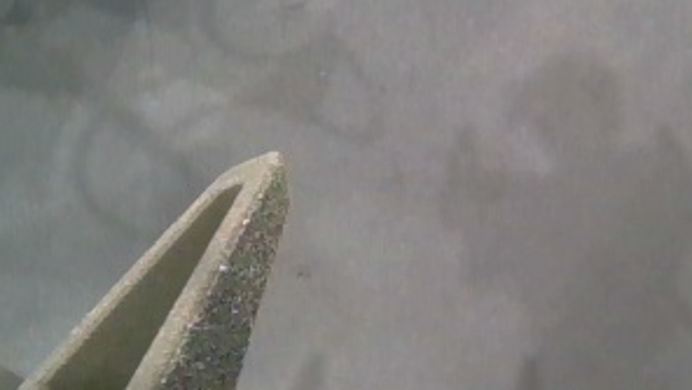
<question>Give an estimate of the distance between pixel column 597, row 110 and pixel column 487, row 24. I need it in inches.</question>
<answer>3.0in</answer>
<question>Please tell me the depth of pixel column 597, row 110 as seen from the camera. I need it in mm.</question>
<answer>396mm</answer>
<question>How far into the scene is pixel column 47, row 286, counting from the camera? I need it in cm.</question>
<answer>38.7cm</answer>
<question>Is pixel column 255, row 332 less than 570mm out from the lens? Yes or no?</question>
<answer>yes</answer>
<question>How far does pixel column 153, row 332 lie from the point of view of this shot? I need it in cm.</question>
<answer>9.8cm</answer>
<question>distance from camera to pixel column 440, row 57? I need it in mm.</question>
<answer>405mm</answer>
